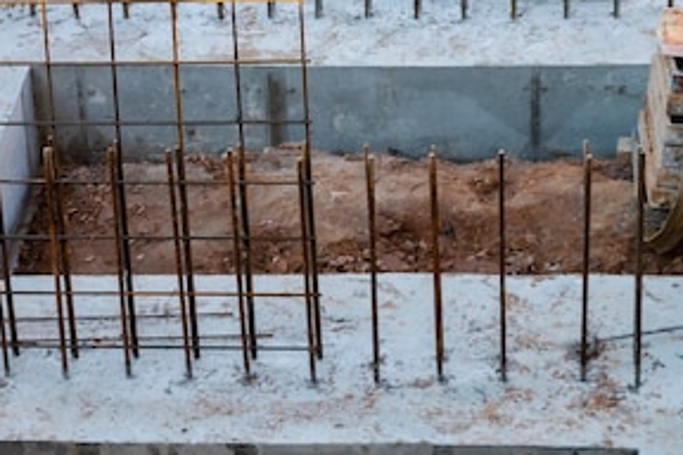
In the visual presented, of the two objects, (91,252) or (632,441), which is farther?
(91,252)

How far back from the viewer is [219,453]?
5862 mm

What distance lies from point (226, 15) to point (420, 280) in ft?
7.84

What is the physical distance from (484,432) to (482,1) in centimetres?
304

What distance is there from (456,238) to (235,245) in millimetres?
1748

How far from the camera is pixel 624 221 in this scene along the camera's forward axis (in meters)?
7.42

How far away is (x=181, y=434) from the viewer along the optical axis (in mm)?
5876

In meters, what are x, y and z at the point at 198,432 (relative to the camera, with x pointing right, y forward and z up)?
(-0.41, 5.89, -0.59)

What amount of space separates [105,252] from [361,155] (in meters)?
1.14

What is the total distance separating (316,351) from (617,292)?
973 millimetres

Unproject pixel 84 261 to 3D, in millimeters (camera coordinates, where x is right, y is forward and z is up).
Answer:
(-954, 7611, -128)

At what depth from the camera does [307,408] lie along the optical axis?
5.97m

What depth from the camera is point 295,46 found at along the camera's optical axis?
8.14 meters

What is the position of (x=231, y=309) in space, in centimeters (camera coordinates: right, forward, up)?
(-35, 659, -26)

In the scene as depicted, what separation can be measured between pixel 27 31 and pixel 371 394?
3.00 metres

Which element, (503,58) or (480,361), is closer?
(480,361)

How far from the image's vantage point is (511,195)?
7.74 metres

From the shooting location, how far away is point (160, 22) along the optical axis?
849cm

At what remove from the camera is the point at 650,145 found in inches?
287

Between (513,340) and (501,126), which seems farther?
(501,126)

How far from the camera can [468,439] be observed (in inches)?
229
